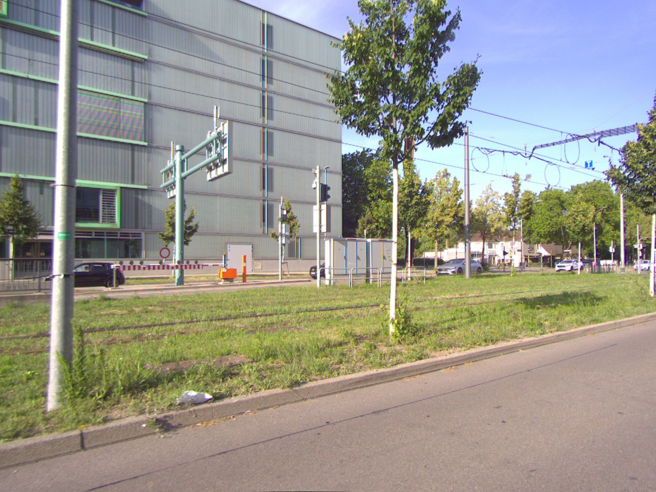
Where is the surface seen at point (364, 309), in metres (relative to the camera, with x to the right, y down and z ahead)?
(0.97, 1.65, 10.98)

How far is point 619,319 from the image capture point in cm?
911

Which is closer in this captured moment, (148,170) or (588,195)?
(148,170)

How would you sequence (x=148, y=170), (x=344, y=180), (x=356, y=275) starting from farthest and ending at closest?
1. (x=344, y=180)
2. (x=148, y=170)
3. (x=356, y=275)

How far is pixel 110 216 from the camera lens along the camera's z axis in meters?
32.0

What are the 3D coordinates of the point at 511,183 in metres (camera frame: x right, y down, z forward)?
(12.66, -4.17, 28.78)

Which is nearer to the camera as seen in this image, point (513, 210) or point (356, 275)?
point (356, 275)

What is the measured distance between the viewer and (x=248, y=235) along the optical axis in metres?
40.0

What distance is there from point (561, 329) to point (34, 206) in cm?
3423

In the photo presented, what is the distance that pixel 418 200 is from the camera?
22.8 metres

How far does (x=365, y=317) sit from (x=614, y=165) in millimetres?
11168

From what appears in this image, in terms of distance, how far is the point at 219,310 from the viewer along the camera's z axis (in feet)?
32.3

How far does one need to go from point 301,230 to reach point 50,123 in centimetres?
4051

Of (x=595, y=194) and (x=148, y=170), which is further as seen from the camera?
(x=595, y=194)

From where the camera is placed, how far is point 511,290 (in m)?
17.6

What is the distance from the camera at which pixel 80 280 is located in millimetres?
21057

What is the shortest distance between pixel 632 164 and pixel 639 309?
5.67 m

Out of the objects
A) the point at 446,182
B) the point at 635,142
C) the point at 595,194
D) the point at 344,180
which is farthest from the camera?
the point at 595,194

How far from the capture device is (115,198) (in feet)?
105

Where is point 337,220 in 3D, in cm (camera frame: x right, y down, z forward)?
(104, -286, 4707)

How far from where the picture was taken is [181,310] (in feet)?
31.5

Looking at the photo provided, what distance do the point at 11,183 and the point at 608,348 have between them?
30583 millimetres

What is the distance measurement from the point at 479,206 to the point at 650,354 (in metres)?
50.9
